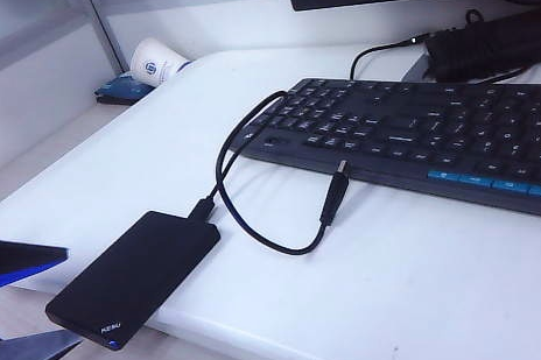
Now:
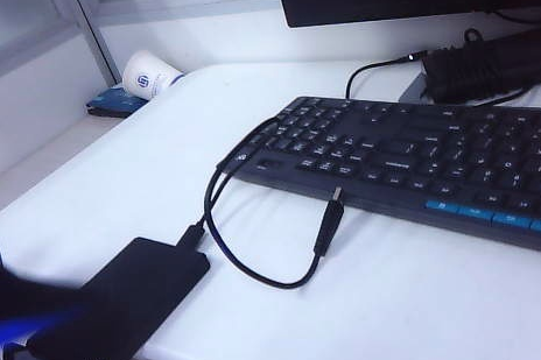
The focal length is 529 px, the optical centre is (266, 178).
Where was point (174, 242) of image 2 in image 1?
[185, 215]
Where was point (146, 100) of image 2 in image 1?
[153, 87]
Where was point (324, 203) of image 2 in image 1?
[330, 176]
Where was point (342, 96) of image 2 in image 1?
[346, 77]
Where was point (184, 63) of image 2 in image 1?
[191, 50]
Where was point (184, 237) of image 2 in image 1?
[195, 209]
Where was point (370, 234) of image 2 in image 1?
[375, 204]
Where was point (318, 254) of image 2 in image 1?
[325, 223]
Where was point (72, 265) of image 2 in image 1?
[86, 240]
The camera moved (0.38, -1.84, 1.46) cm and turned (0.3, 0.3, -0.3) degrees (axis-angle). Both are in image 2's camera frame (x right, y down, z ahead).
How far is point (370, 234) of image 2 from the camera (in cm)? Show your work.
Match in image 1: (375, 204)
Lens distortion: small
Without the rotation = (375, 204) rotated by (-0.3, -0.3, 0.3) degrees = (372, 207)
Shift in y = 207 - 234 = -27 px
Pixels from centre = 207 - 178 = 29 px
Depth = (focal length * move down - pixels from centre * move ahead) / shift = (529 * (-1.84) - 29 * 1.46) / (-27) = (-973.36 - 42.34) / (-27) = -1015.7 / (-27) = 37.6 cm
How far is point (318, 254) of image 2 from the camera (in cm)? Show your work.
Match in image 1: (325, 223)
Lens distortion: small
Without the rotation = (325, 223) rotated by (-0.3, -0.3, 0.3) degrees = (322, 226)
Shift in y = 226 - 254 = -28 px
Pixels from centre = 226 - 178 = 48 px
Depth = (focal length * move down - pixels from centre * move ahead) / shift = (529 * (-1.84) - 48 * 1.46) / (-28) = (-973.36 - 70.08) / (-28) = -1043.44 / (-28) = 37.3 cm
